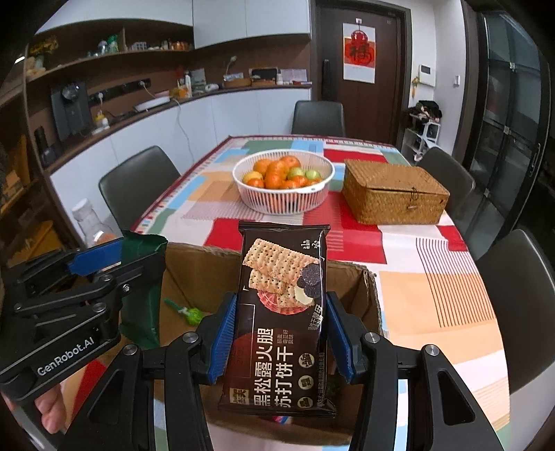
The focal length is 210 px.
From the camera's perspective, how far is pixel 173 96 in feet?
4.026

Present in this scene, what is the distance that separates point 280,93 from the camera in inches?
58.76

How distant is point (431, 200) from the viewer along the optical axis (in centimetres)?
40.3

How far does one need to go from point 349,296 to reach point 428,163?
2.562 feet

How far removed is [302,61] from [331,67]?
0.338 meters

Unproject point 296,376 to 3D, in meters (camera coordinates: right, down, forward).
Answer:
(0.008, 0.068, 0.090)

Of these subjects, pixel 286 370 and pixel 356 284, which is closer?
pixel 286 370

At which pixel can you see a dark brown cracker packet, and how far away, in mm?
(281, 322), 105 mm

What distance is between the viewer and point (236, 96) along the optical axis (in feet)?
5.064

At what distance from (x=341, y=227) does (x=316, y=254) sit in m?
0.343

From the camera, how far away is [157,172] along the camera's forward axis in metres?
0.774

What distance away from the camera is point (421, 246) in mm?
394

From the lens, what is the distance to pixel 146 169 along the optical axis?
731 mm

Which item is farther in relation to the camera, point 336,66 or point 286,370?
point 336,66

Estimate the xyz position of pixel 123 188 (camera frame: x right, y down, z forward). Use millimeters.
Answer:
(-605, -193, 645)

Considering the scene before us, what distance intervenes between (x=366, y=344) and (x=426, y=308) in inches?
12.27

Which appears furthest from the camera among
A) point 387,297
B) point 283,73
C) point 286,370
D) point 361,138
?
point 361,138

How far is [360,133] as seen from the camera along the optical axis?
201.6cm
